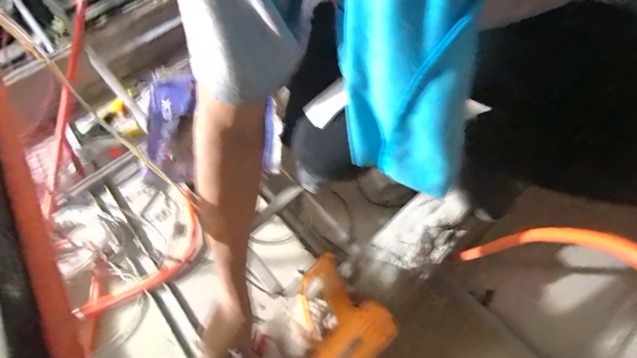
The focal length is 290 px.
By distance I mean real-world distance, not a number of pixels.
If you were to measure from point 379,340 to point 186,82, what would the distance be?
731mm

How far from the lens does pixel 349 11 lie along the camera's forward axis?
0.583ft

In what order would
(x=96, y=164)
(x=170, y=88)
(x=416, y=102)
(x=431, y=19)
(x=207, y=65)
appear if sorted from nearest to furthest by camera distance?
(x=431, y=19)
(x=416, y=102)
(x=207, y=65)
(x=170, y=88)
(x=96, y=164)

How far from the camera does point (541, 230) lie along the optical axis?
1.502ft

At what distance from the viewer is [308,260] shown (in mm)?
837

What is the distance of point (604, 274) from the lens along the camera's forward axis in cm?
86.8

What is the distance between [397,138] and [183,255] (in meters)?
0.86

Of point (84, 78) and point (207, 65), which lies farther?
point (84, 78)

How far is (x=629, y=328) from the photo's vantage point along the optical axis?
79.3cm

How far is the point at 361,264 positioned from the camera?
658mm

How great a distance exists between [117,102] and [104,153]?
21.6 centimetres

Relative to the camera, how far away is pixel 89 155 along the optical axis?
1.15 meters

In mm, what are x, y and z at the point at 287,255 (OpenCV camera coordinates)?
(-94, 226, 875)

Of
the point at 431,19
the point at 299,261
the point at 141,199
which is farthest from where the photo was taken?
the point at 141,199

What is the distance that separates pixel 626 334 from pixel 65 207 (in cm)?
170.7

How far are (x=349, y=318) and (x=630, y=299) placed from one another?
0.88 metres

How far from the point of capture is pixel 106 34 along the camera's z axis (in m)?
1.07

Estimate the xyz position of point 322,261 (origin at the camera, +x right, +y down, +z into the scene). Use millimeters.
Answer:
(9, 173, 616)

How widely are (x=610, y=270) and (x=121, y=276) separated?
144.8cm

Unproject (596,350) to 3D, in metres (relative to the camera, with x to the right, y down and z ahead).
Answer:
(0.749, 0.461, 0.791)

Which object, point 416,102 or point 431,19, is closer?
point 431,19

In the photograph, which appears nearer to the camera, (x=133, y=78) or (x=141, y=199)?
(x=141, y=199)

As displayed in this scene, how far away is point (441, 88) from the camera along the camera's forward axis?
0.18 meters
